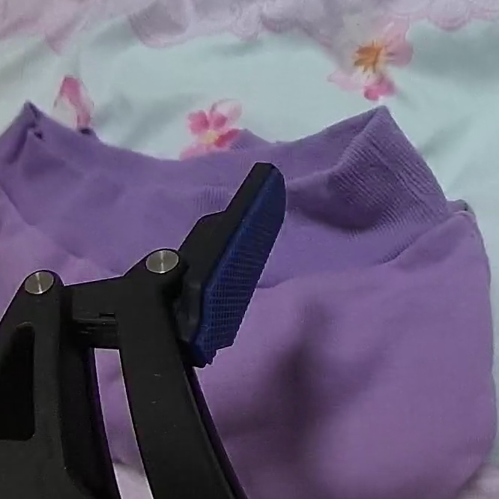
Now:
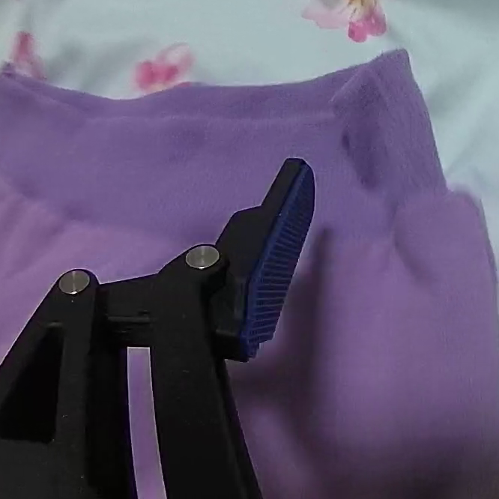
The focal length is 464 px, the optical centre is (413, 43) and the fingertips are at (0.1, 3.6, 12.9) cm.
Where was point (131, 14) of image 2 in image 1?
[177, 74]
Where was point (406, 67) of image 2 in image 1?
[391, 118]
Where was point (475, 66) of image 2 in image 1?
[464, 118]
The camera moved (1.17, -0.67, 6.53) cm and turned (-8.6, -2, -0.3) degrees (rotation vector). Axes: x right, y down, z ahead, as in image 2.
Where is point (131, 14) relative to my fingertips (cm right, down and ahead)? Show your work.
In image 1: (177, 74)
Lens distortion: too large to triangulate
Depth by eye ≈ 23.3 cm
Right of the camera ≈ -16.4 cm
Down from the camera ≈ -1.7 cm
From the fingertips = (right, down, depth) - fingertips = (-16.4, -1.7, 23.3) - (0.1, 3.6, 12.9) = (-16.5, -5.3, 10.4) cm
Between the fingers? no
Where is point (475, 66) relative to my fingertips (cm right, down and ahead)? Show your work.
In image 1: (464, 118)
Lens distortion: too large to triangulate
Depth by eye ≈ 21.5 cm
Right of the camera = (x - centre x) × depth / focal length = (475 - 413) × 21.5 / 464 = 2.9 cm
Down from the camera = (y - centre y) × depth / focal length = (66 - 43) × 21.5 / 464 = 1.1 cm
From the fingertips = (right, down, depth) - fingertips = (2.9, 1.1, 21.5) - (0.1, 3.6, 12.9) = (2.8, -2.5, 8.6) cm
Between the fingers? no
